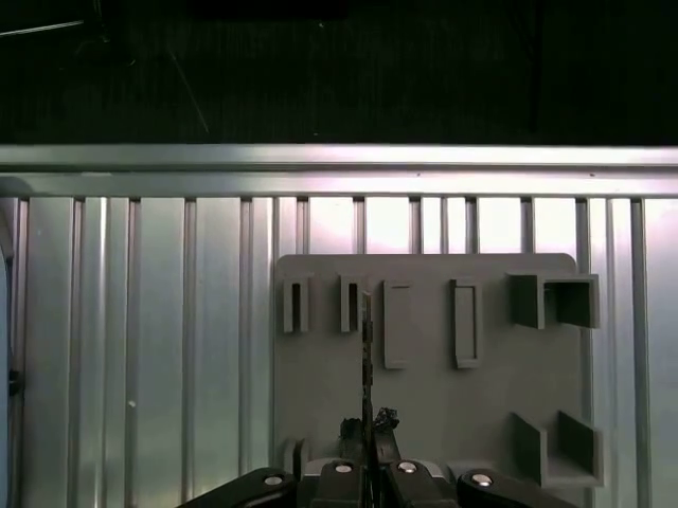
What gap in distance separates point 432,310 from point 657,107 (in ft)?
3.990

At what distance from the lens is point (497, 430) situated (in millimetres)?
284

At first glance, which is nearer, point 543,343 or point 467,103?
point 543,343

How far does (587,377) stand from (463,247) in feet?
0.414

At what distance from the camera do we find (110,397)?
28.9 centimetres

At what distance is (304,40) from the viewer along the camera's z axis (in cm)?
110.0

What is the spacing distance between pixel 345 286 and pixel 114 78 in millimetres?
1129

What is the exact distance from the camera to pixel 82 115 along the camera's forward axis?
1.091 meters

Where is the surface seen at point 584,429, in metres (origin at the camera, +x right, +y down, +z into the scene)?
(0.152, 0.105, 0.257)

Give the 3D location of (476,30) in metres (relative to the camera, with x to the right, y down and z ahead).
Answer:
(0.368, -0.609, 1.104)

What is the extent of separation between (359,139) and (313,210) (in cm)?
84.8

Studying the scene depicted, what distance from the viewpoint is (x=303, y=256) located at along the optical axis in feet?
0.938

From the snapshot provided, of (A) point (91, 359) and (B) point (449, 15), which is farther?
(B) point (449, 15)

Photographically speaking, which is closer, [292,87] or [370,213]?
[370,213]

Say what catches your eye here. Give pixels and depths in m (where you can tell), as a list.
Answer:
- holder plate (424, 402): 0.284 m
- ram (368, 350)

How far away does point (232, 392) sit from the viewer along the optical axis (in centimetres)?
28.9

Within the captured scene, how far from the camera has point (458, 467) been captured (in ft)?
0.919

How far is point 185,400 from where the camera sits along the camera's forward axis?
28.9 cm
